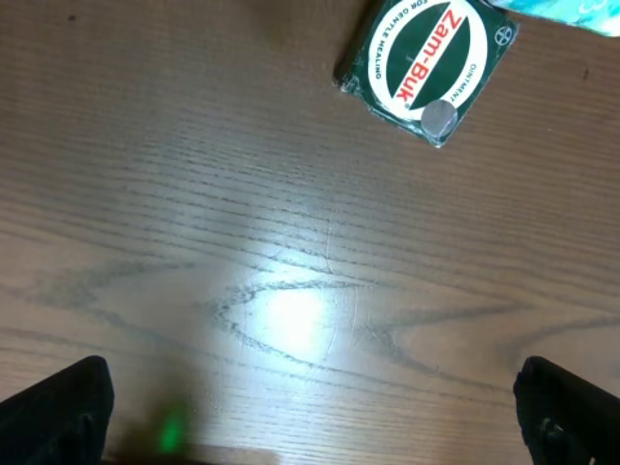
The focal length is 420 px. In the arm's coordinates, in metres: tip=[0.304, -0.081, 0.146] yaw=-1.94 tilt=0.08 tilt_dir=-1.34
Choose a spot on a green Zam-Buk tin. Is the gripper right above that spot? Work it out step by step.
Green Zam-Buk tin: pixel (432, 44)
Where the gripper would land: (292, 180)
Offset right in the image ≈ 0.062 m
Offset up in the image ≈ 0.072 m
Image right, in the arm's axes = (cos(yaw), sin(yaw)) = (cos(-1.94), sin(-1.94)) = (-0.361, -0.933)
Image up, in the arm's axes = (-sin(yaw), cos(yaw)) = (0.933, -0.361)
Move = offset right × image right + offset up × image up = 0.062 × (-0.361, -0.933) + 0.072 × (0.933, -0.361) = (0.045, -0.084) m
Target = tip + move = (0.304, -0.081) + (0.045, -0.084) = (0.349, -0.165) m
Distance to move = √(0.045² + (-0.084)²) = 0.095 m
Lined up (within 0.02 m)? 0.095 ≥ 0.02, so no
